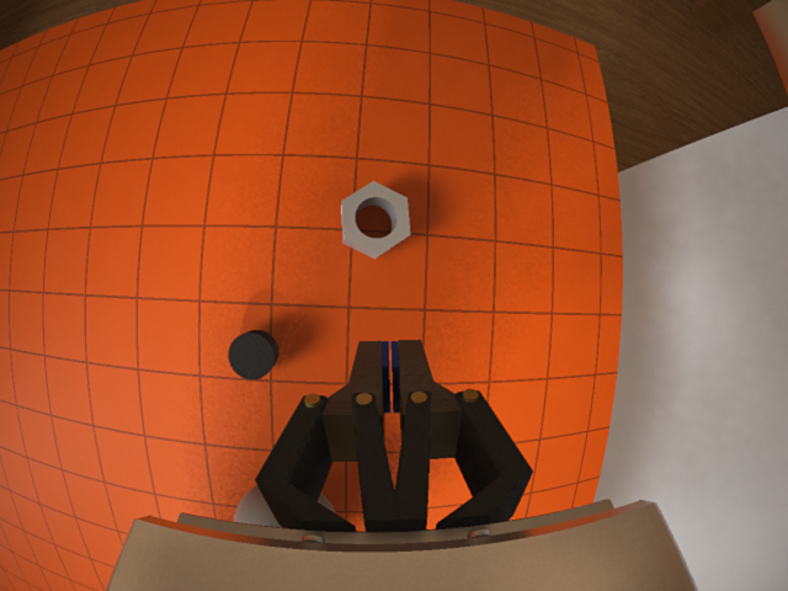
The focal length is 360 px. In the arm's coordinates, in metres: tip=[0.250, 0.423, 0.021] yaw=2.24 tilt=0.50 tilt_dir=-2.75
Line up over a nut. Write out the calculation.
Nut: at (384, 202)
Spot straight below the gripper: (368, 337)
Gap right in the picture ≈ 0.010 m
Gap up in the picture ≈ 0.082 m
Picture right, in the arm's axes = (cos(yaw), sin(yaw)) = (cos(2.24), sin(2.24)) = (-0.620, 0.784)
Picture up, in the arm's axes = (-sin(yaw), cos(yaw)) = (-0.784, -0.620)
Move = gap right × picture right + gap up × picture up = 0.010 × (-0.620, 0.784) + 0.082 × (-0.784, -0.620) = (-0.070, -0.043) m
Goal = tip + move = (0.250, 0.423) + (-0.070, -0.043) = (0.180, 0.380) m
Distance to move = √((-0.070)² + (-0.043)²) = 0.082 m
Lined up before the move (within 0.02 m)? 0.082 ≥ 0.02, so no
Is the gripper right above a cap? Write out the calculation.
Cap: at (253, 353)
Spot straight below the gripper: (368, 337)
Gap right in the picture ≈ -0.069 m
Gap up in the picture ≈ -0.005 m
Picture right, in the arm's axes = (cos(yaw), sin(yaw)) = (cos(2.24), sin(2.24)) = (-0.620, 0.784)
Picture up, in the arm's axes = (-sin(yaw), cos(yaw)) = (-0.784, -0.620)
Move = gap right × picture right + gap up × picture up = -0.069 × (-0.620, 0.784) + (-0.005) × (-0.784, -0.620) = (0.047, -0.051) m
Goal = tip + move = (0.250, 0.423) + (0.047, -0.051) = (0.297, 0.372) m
Distance to move = √(0.047² + (-0.051)²) = 0.069 m
Lined up (within 0.02 m)? 0.069 ≥ 0.02, so no
